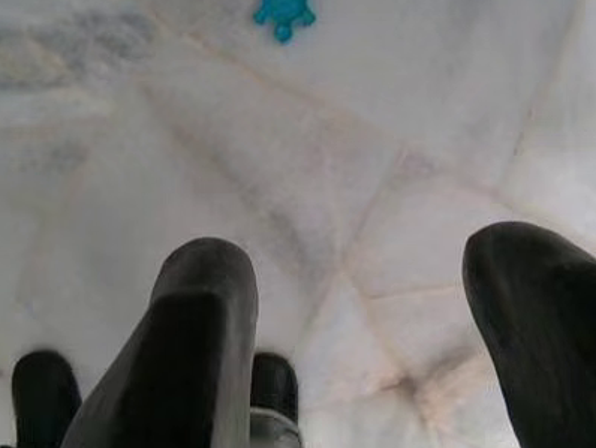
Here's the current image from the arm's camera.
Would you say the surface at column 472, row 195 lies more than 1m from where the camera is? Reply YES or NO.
NO
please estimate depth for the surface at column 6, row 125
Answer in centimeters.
66.6cm
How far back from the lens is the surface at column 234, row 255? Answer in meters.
0.101m
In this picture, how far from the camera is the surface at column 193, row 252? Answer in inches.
4.0in
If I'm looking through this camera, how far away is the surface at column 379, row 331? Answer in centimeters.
62.8cm
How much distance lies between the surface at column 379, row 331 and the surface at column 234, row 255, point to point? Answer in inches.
21.5in
